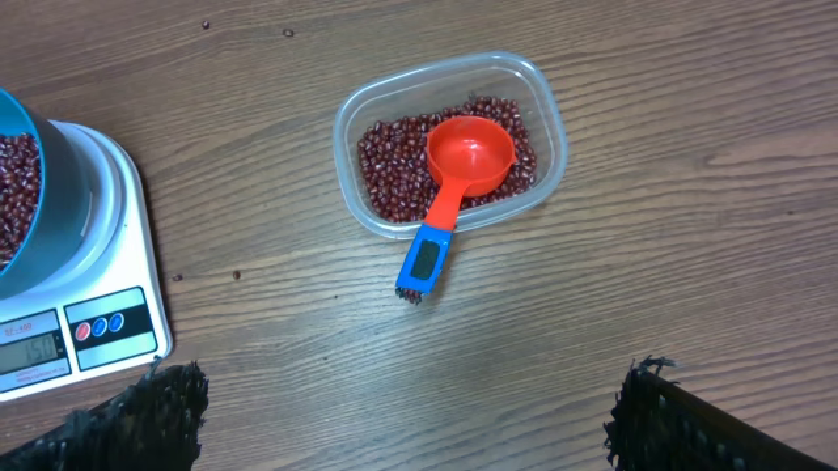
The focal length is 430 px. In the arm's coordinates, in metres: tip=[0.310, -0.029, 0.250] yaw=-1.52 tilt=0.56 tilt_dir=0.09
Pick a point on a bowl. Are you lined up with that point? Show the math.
Bowl: pixel (435, 85)
Spot straight below the gripper: (424, 317)
Error right in the picture ≈ 0.009 m
Error up in the picture ≈ 0.174 m
Picture right, in the arm's axes = (cos(yaw), sin(yaw)) = (cos(-1.52), sin(-1.52)) = (0.051, -0.999)
Picture up, in the arm's axes = (-sin(yaw), cos(yaw)) = (0.999, 0.051)
Move = error right × picture right + error up × picture up = 0.009 × (0.051, -0.999) + 0.174 × (0.999, 0.051) = (0.174, 0.000) m
Target = tip + move = (0.310, -0.029) + (0.174, 0.000) = (0.484, -0.029) m
Distance to move = √(0.174² + 0.000²) = 0.174 m
Lined up (within 0.02 m)? 0.174 ≥ 0.02, so no
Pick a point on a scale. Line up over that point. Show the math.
Scale: pixel (83, 325)
Spot straight below the gripper: (424, 317)
Error right in the picture ≈ -0.279 m
Error up in the picture ≈ -0.007 m
Picture right, in the arm's axes = (cos(yaw), sin(yaw)) = (cos(-1.52), sin(-1.52)) = (0.051, -0.999)
Picture up, in the arm's axes = (-sin(yaw), cos(yaw)) = (0.999, 0.051)
Move = error right × picture right + error up × picture up = -0.279 × (0.051, -0.999) + (-0.007) × (0.999, 0.051) = (-0.021, 0.278) m
Target = tip + move = (0.310, -0.029) + (-0.021, 0.278) = (0.289, 0.249) m
Distance to move = √((-0.021)² + 0.278²) = 0.279 m
Lined up before the move (within 0.02 m)? 0.279 ≥ 0.02, so no
